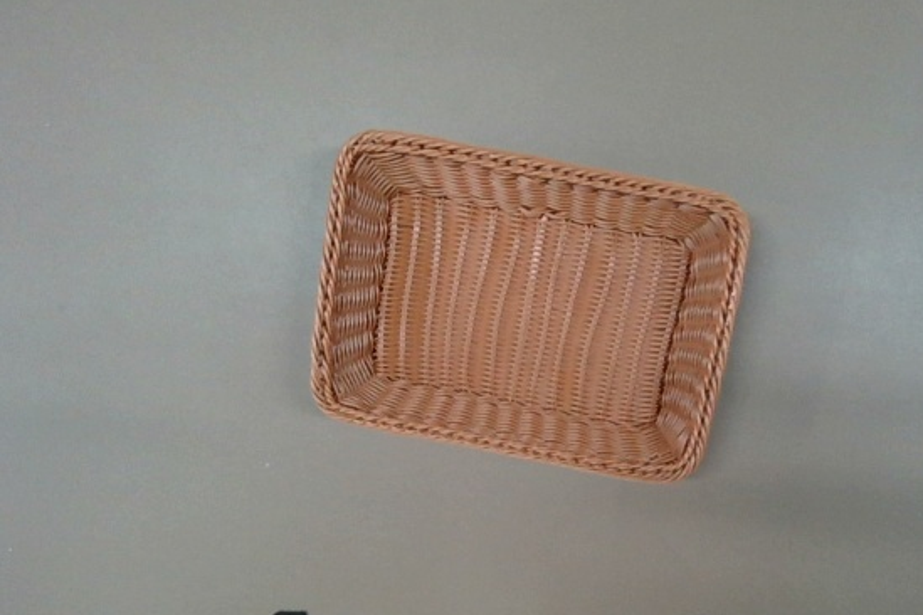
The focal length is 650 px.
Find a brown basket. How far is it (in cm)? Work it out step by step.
Location: (522, 306)
Edges: (323, 267), (727, 345)
Size in the image = √((727 − 323)² + (345 − 267)²) = 411 px
True size ≈ 34.5 cm
Depth = focal length × true size / size in the image = 650 × 34.5 / 411 = 54.6 cm
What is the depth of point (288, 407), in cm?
62.9
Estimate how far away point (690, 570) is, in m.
0.64
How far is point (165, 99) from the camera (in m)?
0.59
